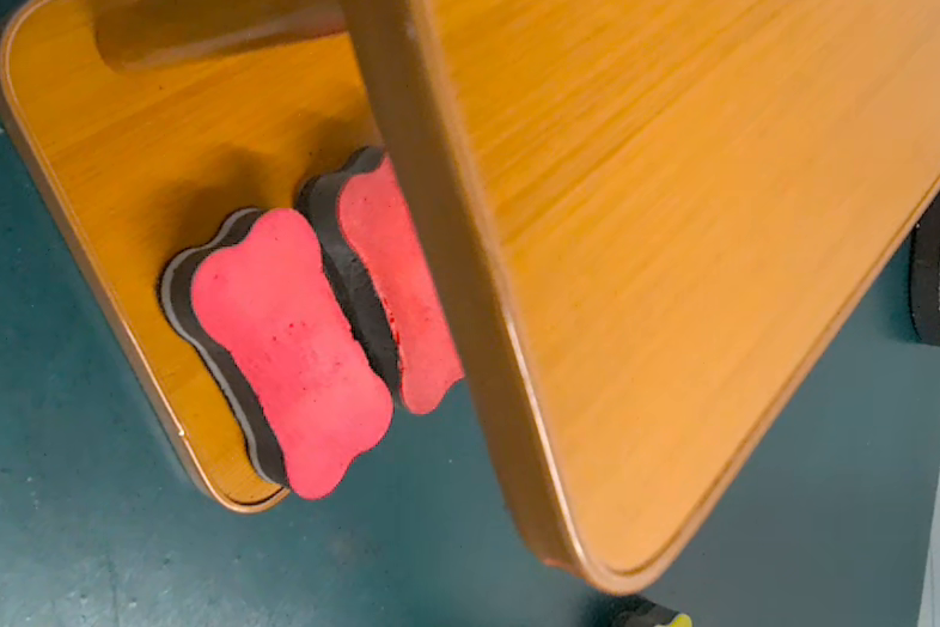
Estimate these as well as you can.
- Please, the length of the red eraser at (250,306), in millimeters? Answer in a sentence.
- The estimated length of the red eraser at (250,306) is 66 millimeters.
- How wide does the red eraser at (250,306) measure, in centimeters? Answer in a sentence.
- The red eraser at (250,306) is roughly 3.6 centimeters across.
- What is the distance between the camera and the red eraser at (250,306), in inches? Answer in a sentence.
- Looking through the camera, the red eraser at (250,306) is about 7.7 inches away.
